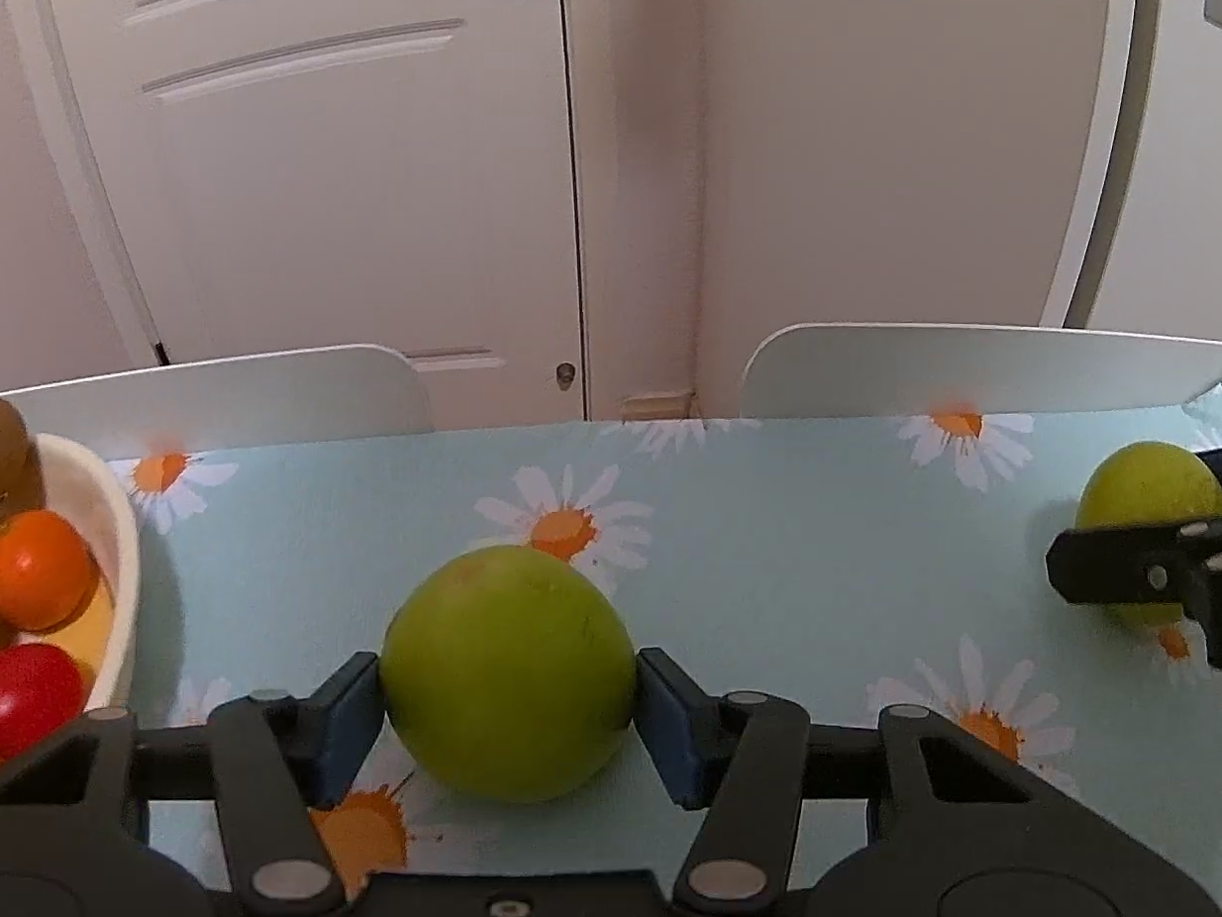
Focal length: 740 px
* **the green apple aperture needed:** 2.0 inches.
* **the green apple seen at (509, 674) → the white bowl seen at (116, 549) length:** 4.9 inches.
